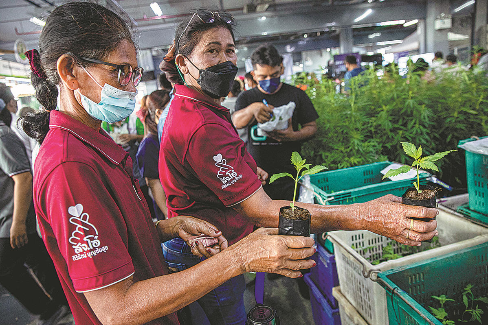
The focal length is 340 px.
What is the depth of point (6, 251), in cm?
137.0
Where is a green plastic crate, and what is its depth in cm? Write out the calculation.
Pixel: (355, 187)
Edges: (315, 199), (428, 173)
Span in pixels = √((428 - 315)² + (199 - 173)²) = 116 px
Actual span ≈ 43.7 cm
Depth = focal length × actual span / span in pixels = 340 × 43.7 / 116 = 128.1 cm
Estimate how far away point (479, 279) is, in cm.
87.9
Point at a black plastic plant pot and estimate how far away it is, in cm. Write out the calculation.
Pixel: (421, 202)
Edges: (414, 187), (431, 242)
Span in pixels = √((431 - 414)² + (242 - 187)²) = 58 px
Actual span ≈ 10.1 cm
Depth = focal length × actual span / span in pixels = 340 × 10.1 / 58 = 59.2 cm
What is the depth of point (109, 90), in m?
0.609
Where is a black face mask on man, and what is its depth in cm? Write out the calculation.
Pixel: (216, 79)
Edges: (198, 83), (236, 73)
Span in pixels = √((236 - 198)² + (83 - 73)²) = 39 px
Actual span ≈ 10.1 cm
Depth = focal length × actual span / span in pixels = 340 × 10.1 / 39 = 88.1 cm
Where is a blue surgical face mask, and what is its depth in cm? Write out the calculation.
Pixel: (110, 103)
Edges: (81, 100), (135, 106)
Span in pixels = √((135 - 81)² + (106 - 100)²) = 54 px
Actual span ≈ 9.8 cm
Depth = focal length × actual span / span in pixels = 340 × 9.8 / 54 = 61.7 cm
